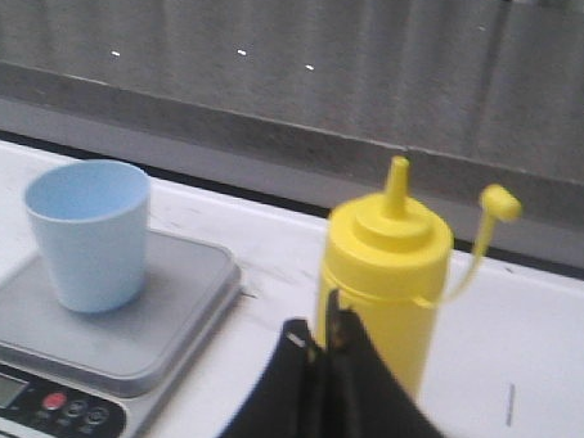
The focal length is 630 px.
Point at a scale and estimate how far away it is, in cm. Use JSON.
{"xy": [41, 392], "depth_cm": 37.6}
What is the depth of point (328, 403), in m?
0.095
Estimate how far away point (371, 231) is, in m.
0.288
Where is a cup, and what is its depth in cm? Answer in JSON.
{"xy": [88, 207], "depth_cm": 41.5}
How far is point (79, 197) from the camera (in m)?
0.414
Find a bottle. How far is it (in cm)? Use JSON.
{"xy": [387, 251], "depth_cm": 28.8}
